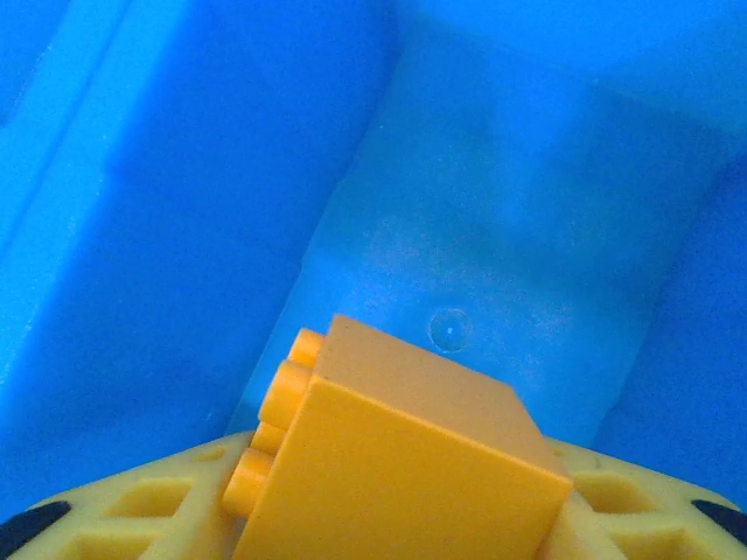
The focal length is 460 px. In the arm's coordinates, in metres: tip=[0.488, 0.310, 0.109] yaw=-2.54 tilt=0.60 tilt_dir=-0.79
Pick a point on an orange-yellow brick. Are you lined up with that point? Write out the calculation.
Orange-yellow brick: at (409, 432)
Where the gripper would land, going straight down: (380, 452)
Offset right in the picture ≈ 0.008 m
Offset up in the picture ≈ 0.010 m
Picture right, in the arm's axes = (cos(yaw), sin(yaw)) = (cos(-2.54), sin(-2.54)) = (-0.824, -0.566)
Picture up, in the arm's axes = (-sin(yaw), cos(yaw)) = (0.566, -0.824)
Move = offset right × picture right + offset up × picture up = 0.008 × (-0.824, -0.566) + 0.010 × (0.566, -0.824) = (-0.001, -0.013) m
New position = tip + move = (0.488, 0.310) + (-0.001, -0.013) = (0.487, 0.297) m
Distance to move = √((-0.001)² + (-0.013)²) = 0.013 m
Lined up (within 0.02 m)? 0.013 < 0.02, so yes
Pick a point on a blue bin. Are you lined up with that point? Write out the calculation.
Blue bin: at (525, 222)
Where the gripper would land, going straight down: (380, 452)
Offset right in the picture ≈ 0.048 m
Offset up in the picture ≈ 0.068 m
Picture right, in the arm's axes = (cos(yaw), sin(yaw)) = (cos(-2.54), sin(-2.54)) = (-0.824, -0.566)
Picture up, in the arm's axes = (-sin(yaw), cos(yaw)) = (0.566, -0.824)
Move = offset right × picture right + offset up × picture up = 0.048 × (-0.824, -0.566) + 0.068 × (0.566, -0.824) = (-0.001, -0.083) m
New position = tip + move = (0.488, 0.310) + (-0.001, -0.083) = (0.487, 0.227) m
Distance to move = √((-0.001)² + (-0.083)²) = 0.083 m
Lined up (within 0.02 m)? 0.083 ≥ 0.02, so no
